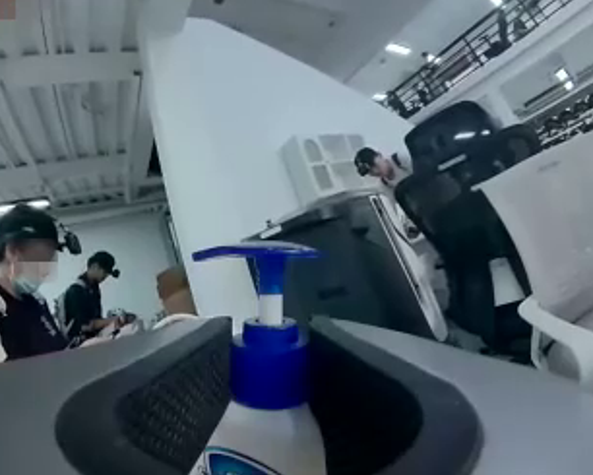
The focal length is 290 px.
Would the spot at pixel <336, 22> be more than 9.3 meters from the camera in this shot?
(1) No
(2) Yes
1
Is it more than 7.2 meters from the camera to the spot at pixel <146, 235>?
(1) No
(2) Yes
1
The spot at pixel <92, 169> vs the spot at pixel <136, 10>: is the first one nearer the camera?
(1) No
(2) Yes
1
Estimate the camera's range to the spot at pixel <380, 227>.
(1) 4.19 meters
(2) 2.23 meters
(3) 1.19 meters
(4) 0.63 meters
3
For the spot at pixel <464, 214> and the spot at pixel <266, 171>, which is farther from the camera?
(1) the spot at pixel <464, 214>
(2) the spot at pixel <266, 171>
2
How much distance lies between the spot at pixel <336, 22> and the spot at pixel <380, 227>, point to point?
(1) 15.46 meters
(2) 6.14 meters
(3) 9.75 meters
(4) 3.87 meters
2
